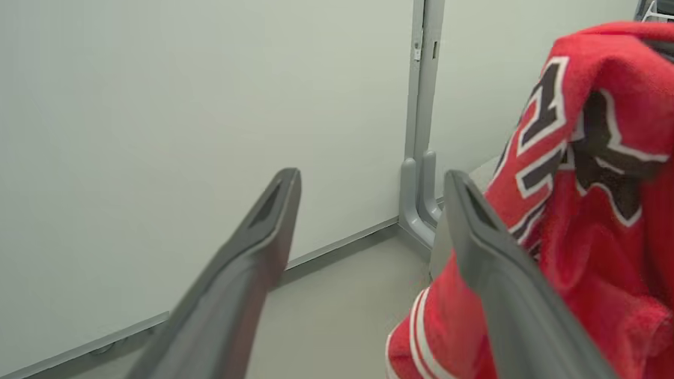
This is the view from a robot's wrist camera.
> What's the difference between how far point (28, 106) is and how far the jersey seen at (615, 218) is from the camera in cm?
37.7 cm
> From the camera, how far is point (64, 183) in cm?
54.8 cm
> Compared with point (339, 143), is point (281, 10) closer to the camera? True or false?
true
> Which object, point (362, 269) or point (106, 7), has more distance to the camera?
point (362, 269)
